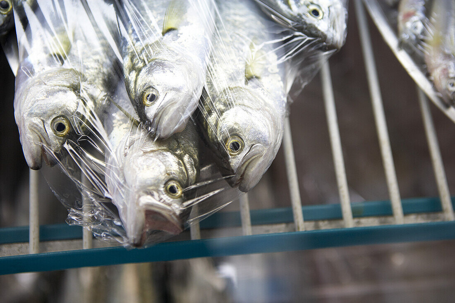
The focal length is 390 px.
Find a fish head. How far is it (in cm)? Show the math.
Position in the image: (246, 143)
Opposite edges: (243, 190), (250, 95)
Span in the image = sqrt((250 - 243)**2 + (190 - 95)**2) = 95 px
Actual span ~ 7.6 cm
Distance from the camera = focal length * actual span / span in the image = 390 * 7.6 / 95 = 31.2 cm
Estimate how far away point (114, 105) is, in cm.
33.2
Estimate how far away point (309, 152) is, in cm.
59.5
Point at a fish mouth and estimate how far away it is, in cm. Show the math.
Position in the image: (157, 220)
Opposite edges: (132, 239), (176, 211)
Span in the image = sqrt((176 - 132)**2 + (239 - 211)**2) = 52 px
Actual span ~ 3.8 cm
Distance from the camera = focal length * actual span / span in the image = 390 * 3.8 / 52 = 28.5 cm
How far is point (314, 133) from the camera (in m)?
0.598
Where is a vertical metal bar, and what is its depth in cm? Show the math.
Position in the image: (336, 144)
Opposite edges: (323, 63), (349, 226)
Span in the image = sqrt((349 - 323)**2 + (226 - 63)**2) = 165 px
Actual span ~ 18.2 cm
Distance from the camera = focal length * actual span / span in the image = 390 * 18.2 / 165 = 43.0 cm
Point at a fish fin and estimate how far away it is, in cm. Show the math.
Position in the image: (255, 63)
Opposite edges: (252, 78), (256, 45)
Span in the image = sqrt((256 - 252)**2 + (78 - 45)**2) = 33 px
Actual span ~ 3.0 cm
Distance from the camera = focal length * actual span / span in the image = 390 * 3.0 / 33 = 35.5 cm
